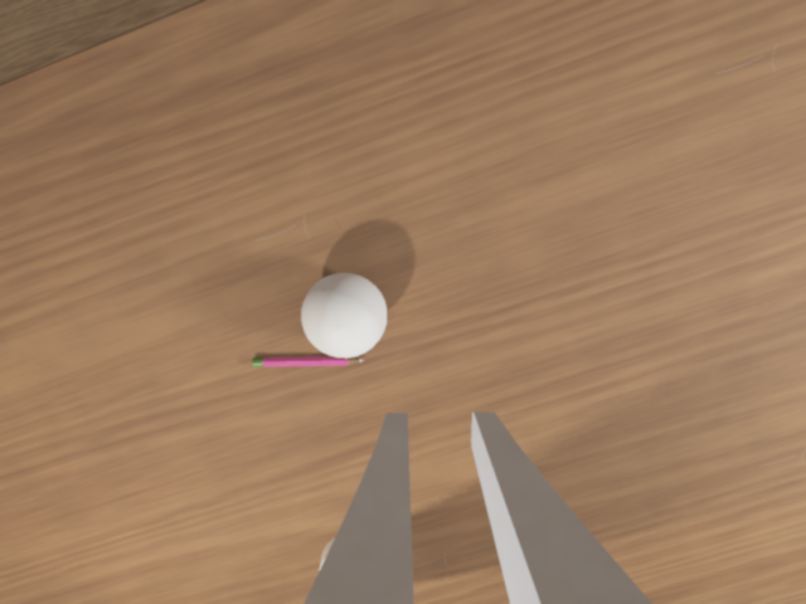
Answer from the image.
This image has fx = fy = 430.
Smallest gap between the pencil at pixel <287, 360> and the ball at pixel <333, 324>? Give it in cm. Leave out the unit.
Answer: 2.4
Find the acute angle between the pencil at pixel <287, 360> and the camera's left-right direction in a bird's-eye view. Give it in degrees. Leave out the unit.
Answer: 0
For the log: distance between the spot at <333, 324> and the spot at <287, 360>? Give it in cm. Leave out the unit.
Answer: 9.5
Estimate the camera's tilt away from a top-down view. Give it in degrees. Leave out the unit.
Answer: 18
